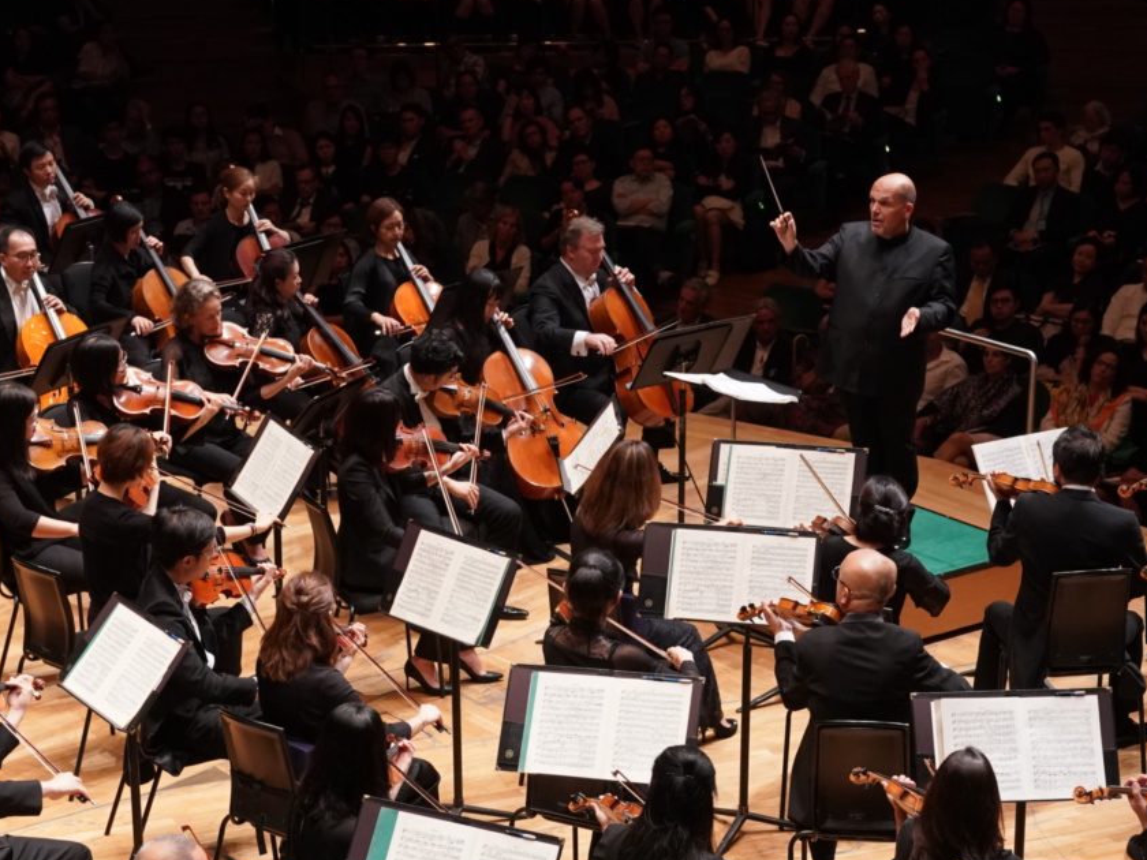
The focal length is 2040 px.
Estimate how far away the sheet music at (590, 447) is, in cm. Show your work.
Opposite edges: (616, 414), (563, 485)
True size ≈ 33.3 cm
Size in the image = √((616 − 563)² + (485 − 414)²) = 89 px
Distance = focal length × true size / size in the image = 2040 × 33.3 / 89 = 763.3 cm
